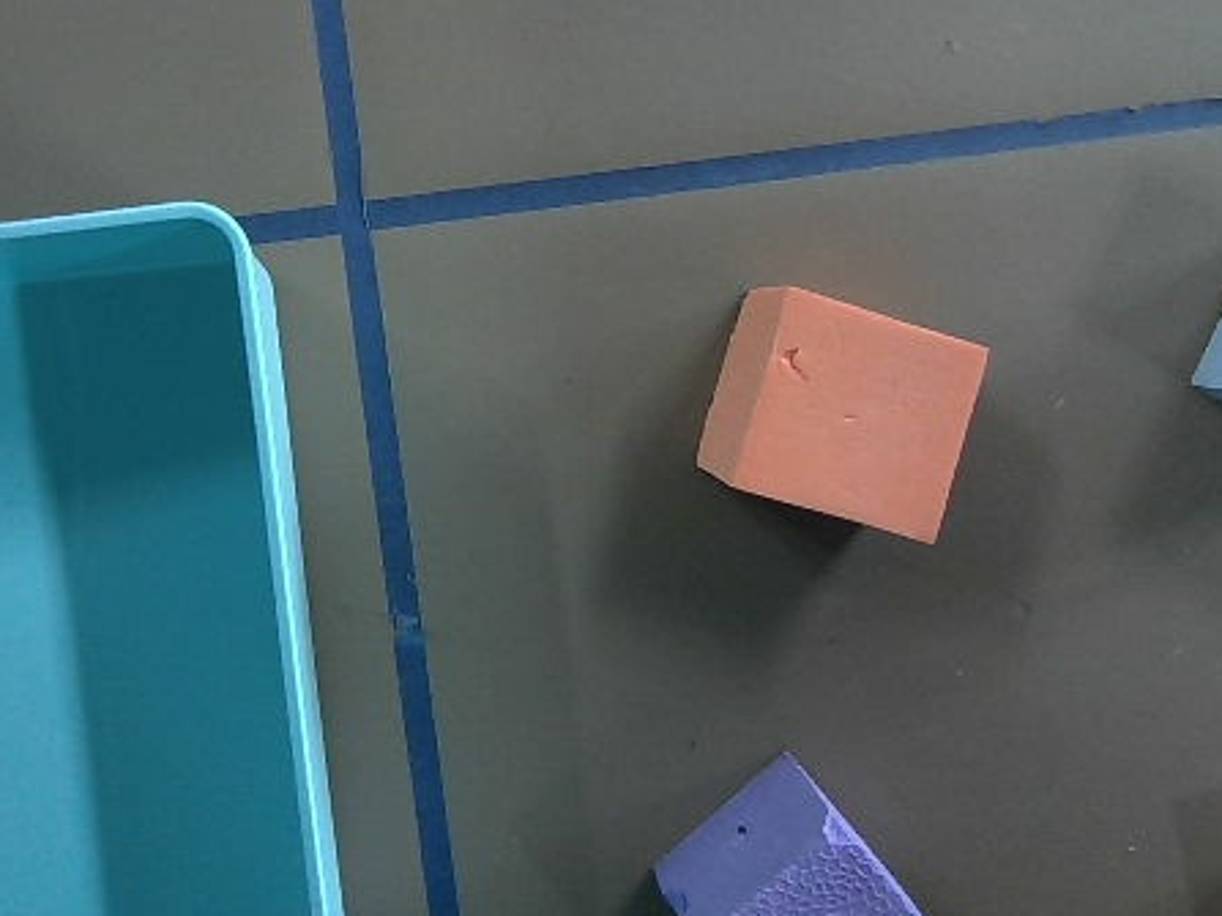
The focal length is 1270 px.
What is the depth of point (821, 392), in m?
0.366
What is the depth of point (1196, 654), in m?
0.435
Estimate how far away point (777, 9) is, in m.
0.426
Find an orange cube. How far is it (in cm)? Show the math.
Location: (840, 416)
Opposite edges: (814, 508), (869, 313)
Size in pixels = √((869 − 814)² + (508 − 313)²) = 203 px
Physical size ≈ 5.8 cm
Distance = focal length × physical size ÷ size in pixels = 1270 × 5.8 ÷ 203 = 36.3 cm
